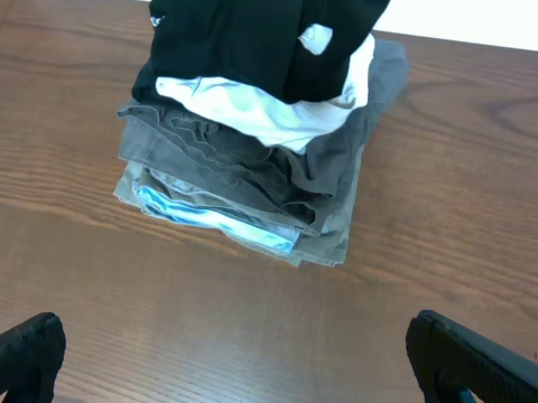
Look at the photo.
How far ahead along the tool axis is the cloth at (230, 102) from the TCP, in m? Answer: 0.301m
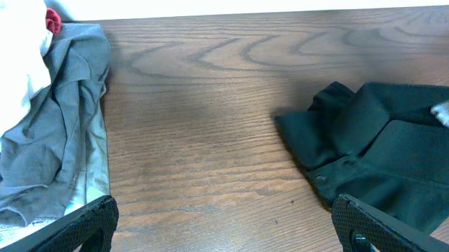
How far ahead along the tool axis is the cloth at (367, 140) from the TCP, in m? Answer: 0.196m
